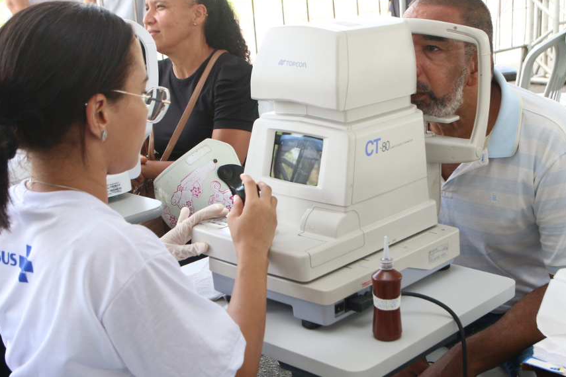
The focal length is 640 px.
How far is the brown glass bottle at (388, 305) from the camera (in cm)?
115.3
